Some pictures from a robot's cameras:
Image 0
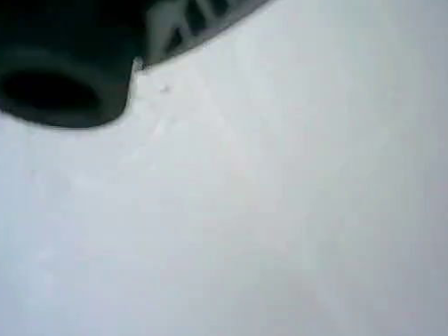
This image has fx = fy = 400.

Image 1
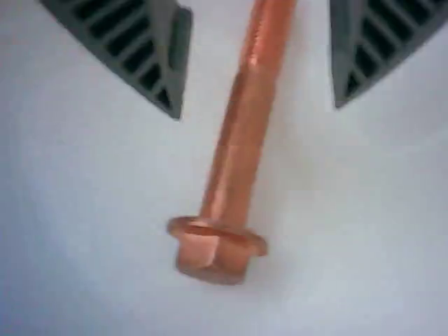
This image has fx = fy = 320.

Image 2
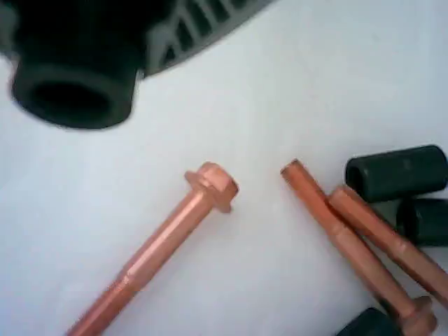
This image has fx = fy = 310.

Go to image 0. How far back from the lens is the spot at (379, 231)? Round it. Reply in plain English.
Around 26 cm.
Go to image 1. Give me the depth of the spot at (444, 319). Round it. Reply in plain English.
17 cm.
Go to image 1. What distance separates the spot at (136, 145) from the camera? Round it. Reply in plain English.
Around 18 cm.
